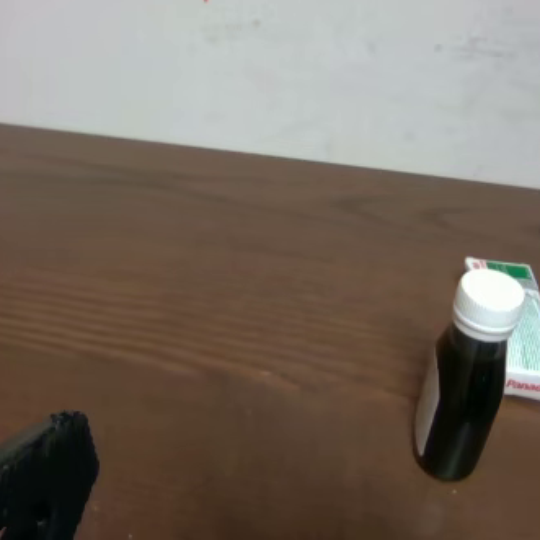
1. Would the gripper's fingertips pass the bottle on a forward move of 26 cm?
yes
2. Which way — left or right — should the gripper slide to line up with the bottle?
right
